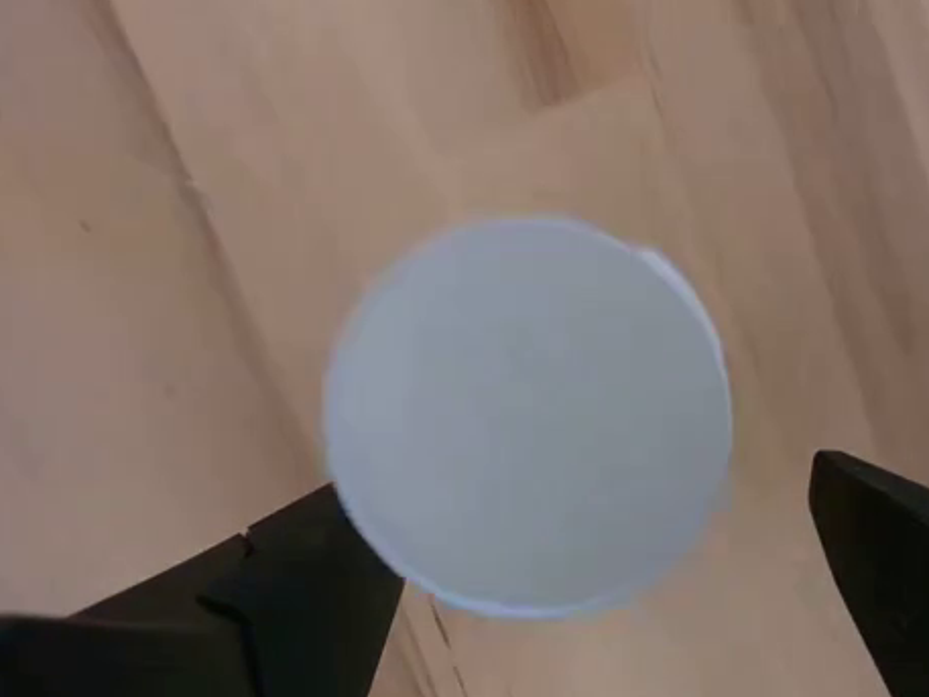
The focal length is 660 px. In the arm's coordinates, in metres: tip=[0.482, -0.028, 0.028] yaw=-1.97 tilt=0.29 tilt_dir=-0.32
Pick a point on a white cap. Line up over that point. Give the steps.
White cap: pixel (531, 405)
Spot straight below the gripper: (624, 474)
Offset right in the image ≈ -0.013 m
Offset up in the image ≈ 0.017 m
Image right, in the arm's axes = (cos(yaw), sin(yaw)) = (cos(-1.97), sin(-1.97)) = (-0.389, -0.921)
Image up, in the arm's axes = (-sin(yaw), cos(yaw)) = (0.921, -0.389)
Move = offset right · image right + offset up · image up = -0.013 · (-0.389, -0.921) + 0.017 · (0.921, -0.389) = (0.021, 0.005) m
Goal = tip + move = (0.482, -0.028) + (0.021, 0.005) = (0.503, -0.023) m
Distance to move = √(0.021² + 0.005²) = 0.022 m
Lined up before the move (within 0.02 m)? 0.022 ≥ 0.02, so no
